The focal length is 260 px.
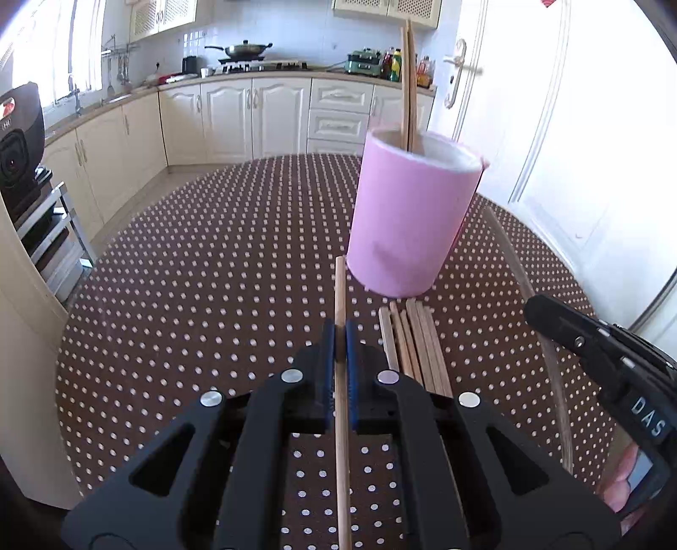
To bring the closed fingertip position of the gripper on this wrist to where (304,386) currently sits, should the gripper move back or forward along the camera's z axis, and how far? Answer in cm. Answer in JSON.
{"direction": "back", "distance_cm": 5.7}

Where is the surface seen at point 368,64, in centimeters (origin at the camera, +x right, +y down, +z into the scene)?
(18.2, -134.1, 140.7)

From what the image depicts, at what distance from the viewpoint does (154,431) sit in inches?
3.88

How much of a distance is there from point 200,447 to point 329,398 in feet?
0.132

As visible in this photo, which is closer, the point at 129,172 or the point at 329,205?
the point at 329,205

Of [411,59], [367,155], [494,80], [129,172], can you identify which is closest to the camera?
[367,155]

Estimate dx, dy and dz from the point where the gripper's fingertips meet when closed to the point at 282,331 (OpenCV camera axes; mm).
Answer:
(-39, 11, 35)

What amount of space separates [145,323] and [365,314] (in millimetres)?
165

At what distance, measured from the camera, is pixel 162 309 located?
0.161 m

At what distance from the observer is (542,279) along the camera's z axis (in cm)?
24.0

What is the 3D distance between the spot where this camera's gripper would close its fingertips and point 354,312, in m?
0.056

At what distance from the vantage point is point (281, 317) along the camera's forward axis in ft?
0.569

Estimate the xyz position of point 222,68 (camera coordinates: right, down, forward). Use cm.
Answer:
(-89.6, -145.1, 141.4)

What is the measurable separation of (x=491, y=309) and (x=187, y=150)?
2.178m

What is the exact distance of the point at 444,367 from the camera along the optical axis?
0.497 feet

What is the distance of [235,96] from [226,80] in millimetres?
144

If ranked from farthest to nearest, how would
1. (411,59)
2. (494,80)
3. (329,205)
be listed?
1. (494,80)
2. (329,205)
3. (411,59)

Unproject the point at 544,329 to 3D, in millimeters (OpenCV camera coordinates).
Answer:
(103, 34, 101)

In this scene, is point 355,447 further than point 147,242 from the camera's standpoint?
No

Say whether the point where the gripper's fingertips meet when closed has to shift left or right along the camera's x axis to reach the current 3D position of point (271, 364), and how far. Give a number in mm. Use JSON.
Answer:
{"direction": "left", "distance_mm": 43}

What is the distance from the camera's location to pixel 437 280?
0.218 metres

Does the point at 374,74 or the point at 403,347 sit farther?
the point at 374,74

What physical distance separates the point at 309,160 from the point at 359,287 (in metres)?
0.251

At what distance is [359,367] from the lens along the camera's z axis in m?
0.083

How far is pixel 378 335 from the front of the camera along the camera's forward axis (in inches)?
6.81

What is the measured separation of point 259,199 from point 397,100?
1600 millimetres

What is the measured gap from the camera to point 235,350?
0.493 feet
